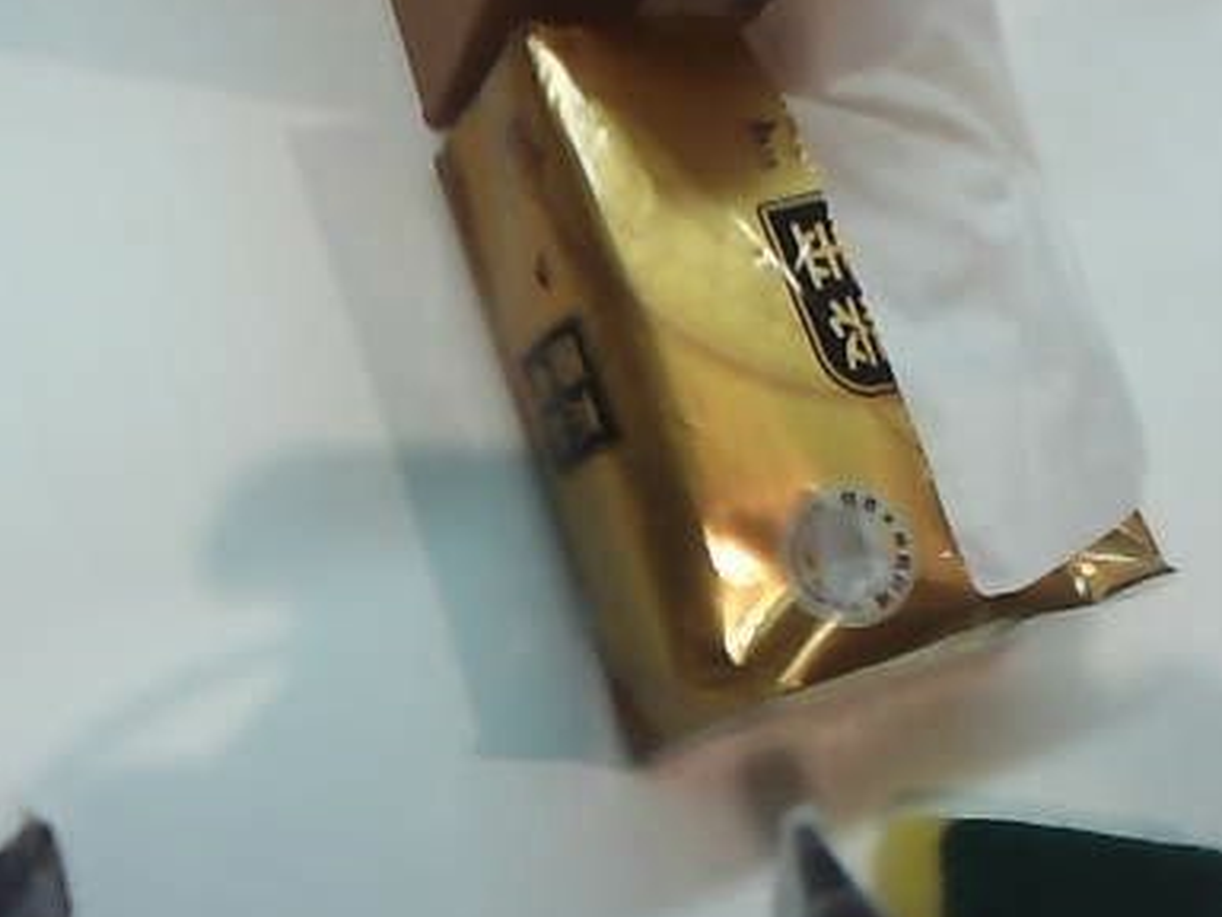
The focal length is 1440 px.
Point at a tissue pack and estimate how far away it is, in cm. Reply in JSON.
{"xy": [739, 485], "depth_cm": 25.4}
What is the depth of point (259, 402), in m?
0.292
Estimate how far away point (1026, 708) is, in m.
0.322
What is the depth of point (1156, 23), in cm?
42.5
